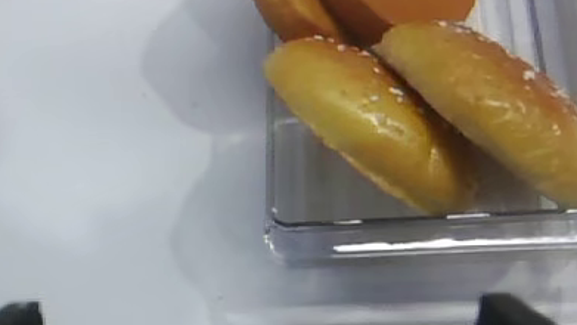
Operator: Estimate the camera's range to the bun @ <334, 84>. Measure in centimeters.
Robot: 24
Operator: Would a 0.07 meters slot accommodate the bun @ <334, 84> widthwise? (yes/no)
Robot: Yes
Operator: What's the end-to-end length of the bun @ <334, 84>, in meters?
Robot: 0.09
